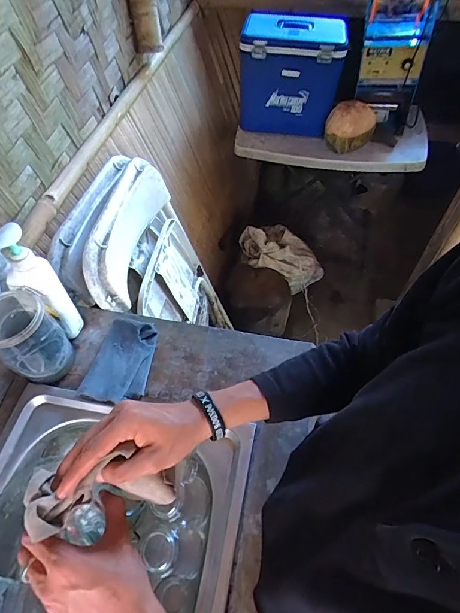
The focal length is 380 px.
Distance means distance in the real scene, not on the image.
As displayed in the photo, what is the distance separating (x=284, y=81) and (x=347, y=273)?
951 mm

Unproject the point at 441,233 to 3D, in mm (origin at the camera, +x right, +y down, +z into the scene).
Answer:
(684, -236, 1216)

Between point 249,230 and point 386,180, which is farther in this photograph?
point 386,180

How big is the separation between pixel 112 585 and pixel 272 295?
1266 millimetres

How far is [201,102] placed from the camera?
1590 millimetres

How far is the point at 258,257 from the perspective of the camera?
64.50 inches

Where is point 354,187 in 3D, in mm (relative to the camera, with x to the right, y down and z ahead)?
(654, -626, 1974)

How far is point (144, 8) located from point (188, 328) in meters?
1.015

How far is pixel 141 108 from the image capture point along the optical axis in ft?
3.750

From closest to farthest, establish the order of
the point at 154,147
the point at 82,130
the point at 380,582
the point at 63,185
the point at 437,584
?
the point at 437,584
the point at 380,582
the point at 63,185
the point at 82,130
the point at 154,147

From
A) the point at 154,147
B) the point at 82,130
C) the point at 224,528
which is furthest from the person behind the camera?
the point at 154,147

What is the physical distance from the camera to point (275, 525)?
369 mm

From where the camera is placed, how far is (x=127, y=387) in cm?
63.3

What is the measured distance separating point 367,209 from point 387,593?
2.113 meters

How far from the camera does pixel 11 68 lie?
28.58 inches

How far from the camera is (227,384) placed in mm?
636

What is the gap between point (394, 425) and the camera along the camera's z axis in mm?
242

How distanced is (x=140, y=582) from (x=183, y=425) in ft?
0.453

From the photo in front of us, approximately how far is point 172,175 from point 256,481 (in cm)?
107.9

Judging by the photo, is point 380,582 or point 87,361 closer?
point 380,582

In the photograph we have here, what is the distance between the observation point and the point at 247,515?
0.524 meters

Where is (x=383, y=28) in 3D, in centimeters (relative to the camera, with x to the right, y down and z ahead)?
(52.3, -95.1, 128.2)

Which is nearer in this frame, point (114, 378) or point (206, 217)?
point (114, 378)
